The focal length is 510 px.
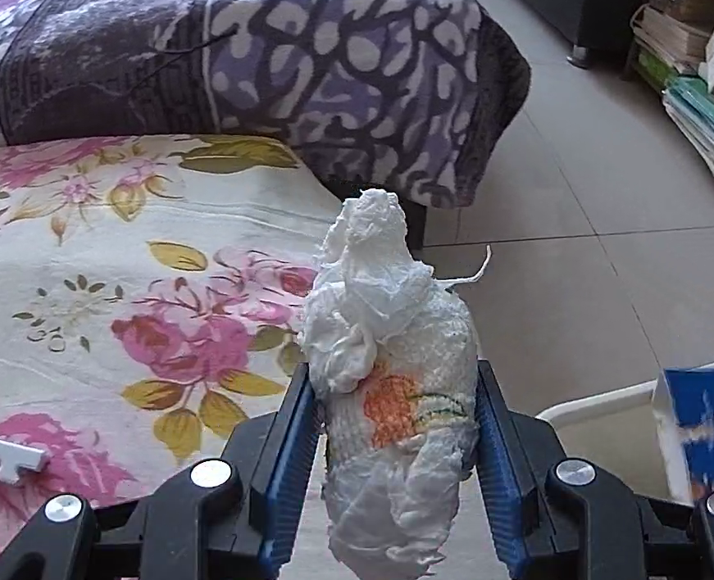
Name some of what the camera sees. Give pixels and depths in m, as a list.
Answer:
- flowered cloth (35, 287): 0.319 m

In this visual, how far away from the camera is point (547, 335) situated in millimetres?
608

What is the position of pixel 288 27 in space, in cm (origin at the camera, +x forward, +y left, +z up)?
(44.0, 7.0, 25.2)

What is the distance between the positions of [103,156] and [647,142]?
973mm

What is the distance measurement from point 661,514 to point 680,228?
834mm

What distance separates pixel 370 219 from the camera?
0.401 feet

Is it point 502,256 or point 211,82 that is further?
point 502,256

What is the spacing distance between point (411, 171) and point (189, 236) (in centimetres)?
23.5

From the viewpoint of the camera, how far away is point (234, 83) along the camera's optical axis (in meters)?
0.453

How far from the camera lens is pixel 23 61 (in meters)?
0.427

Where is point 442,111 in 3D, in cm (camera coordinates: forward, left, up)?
(45.9, -8.1, 17.1)

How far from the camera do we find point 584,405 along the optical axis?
258 mm

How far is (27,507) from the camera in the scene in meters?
0.226

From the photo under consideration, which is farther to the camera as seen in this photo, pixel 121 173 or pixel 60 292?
pixel 121 173

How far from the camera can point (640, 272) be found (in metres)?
0.669

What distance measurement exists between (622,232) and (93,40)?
2.556ft

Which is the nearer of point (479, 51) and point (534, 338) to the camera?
point (479, 51)

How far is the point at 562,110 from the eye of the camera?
3.147 ft
